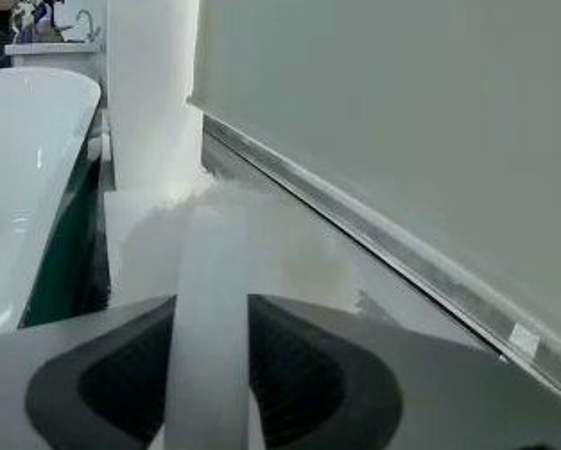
1. Tell me whether point (49, 199) is closer to the camera than point (86, 2). True or false?
true
2. Estimate how far from the lens point (210, 108) is. Roughly is fine. Spell it out.
four hundred twenty millimetres
3. Point (183, 52) is how far from the camera? Roughly is fine. Spell it out.
four hundred thirty-two millimetres
4. How much distance separates the camera from point (34, 239)? Roughly is fine. Spell it out.
two hundred fourteen millimetres
5. need distance point (34, 239) to point (210, 108)
Roughly is fine. Spell it out.
three hundred thirty-two millimetres
6. Camera distance of point (207, 162)? Roughly is fine. Spell it out.
six hundred fifty-seven millimetres
